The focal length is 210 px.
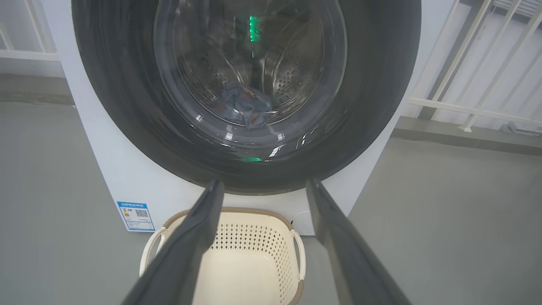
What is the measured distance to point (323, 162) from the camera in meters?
0.372

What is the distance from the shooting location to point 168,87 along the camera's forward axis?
33.7 centimetres

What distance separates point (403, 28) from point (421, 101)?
133.5 centimetres

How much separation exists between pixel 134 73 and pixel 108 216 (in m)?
0.461

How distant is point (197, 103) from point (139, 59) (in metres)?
0.110

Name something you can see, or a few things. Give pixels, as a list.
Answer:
- light blue clothes (248, 106)

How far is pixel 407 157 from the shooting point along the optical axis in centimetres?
111.7

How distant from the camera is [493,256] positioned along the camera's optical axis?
2.014 ft

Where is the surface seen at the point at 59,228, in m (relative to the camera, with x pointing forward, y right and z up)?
(0.495, -0.544, -0.202)

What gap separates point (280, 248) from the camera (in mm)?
487

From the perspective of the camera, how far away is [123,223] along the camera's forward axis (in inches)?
21.20

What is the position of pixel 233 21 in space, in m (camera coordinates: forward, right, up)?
(0.303, -0.056, 0.193)

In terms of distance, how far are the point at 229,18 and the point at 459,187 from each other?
3.929ft

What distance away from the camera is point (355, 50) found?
295mm

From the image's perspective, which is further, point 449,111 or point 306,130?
point 449,111

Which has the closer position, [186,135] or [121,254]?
[186,135]

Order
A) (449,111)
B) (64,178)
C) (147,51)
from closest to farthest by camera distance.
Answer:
(147,51) → (64,178) → (449,111)

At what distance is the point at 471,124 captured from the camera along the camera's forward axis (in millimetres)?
1310
